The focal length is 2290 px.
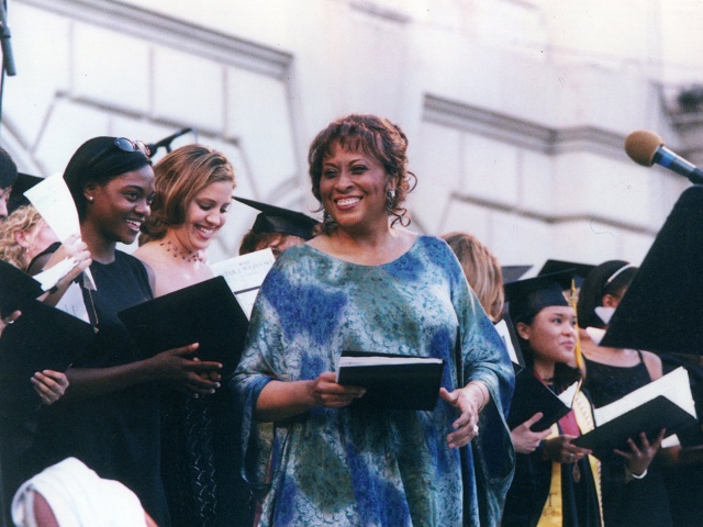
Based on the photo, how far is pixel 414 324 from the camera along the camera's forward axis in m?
6.24

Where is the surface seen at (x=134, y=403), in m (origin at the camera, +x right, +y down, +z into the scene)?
(-0.67, 0.43, 7.09)

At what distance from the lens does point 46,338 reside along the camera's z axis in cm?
639

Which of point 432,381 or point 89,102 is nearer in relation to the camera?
point 432,381

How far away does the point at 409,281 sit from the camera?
6.38 metres

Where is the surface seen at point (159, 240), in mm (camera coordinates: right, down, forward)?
(-676, -79, 8082)

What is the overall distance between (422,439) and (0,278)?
1.22m

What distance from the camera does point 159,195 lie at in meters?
8.05

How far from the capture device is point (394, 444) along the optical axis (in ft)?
20.4

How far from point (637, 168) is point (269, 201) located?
4.80m

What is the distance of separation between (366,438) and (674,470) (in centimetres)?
427

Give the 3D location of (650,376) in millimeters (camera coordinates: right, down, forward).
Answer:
(1307, 492, 10008)

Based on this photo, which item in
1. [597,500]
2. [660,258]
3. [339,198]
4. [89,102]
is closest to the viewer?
[660,258]

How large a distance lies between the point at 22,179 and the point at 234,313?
1916 mm

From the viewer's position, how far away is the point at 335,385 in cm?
576

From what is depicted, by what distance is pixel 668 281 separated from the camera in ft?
18.2

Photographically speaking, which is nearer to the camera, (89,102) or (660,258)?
(660,258)

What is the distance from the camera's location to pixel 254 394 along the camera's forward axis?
621cm

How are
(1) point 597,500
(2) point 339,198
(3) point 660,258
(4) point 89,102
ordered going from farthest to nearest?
(4) point 89,102 > (1) point 597,500 > (2) point 339,198 > (3) point 660,258

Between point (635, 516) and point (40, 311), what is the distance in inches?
154

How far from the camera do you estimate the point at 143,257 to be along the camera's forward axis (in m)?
7.93

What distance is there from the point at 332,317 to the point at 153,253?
6.17ft
